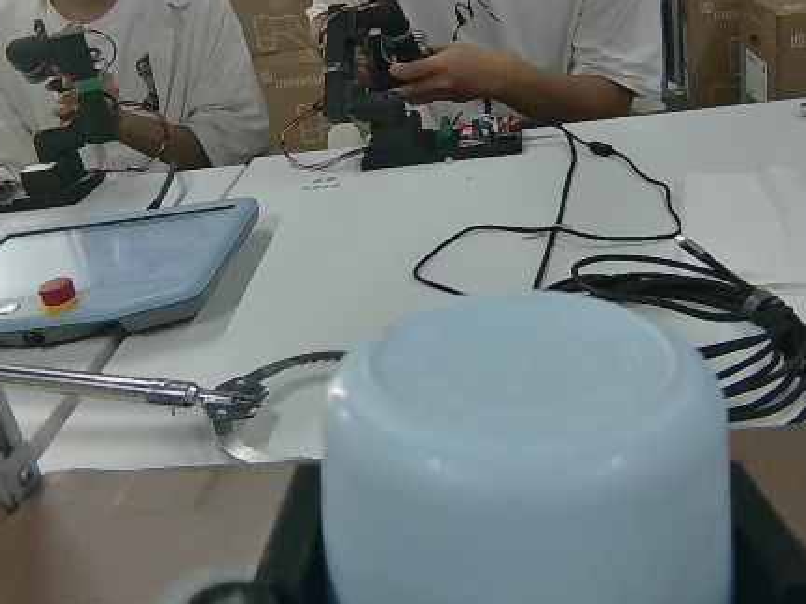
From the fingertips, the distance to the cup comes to 61 millimetres.
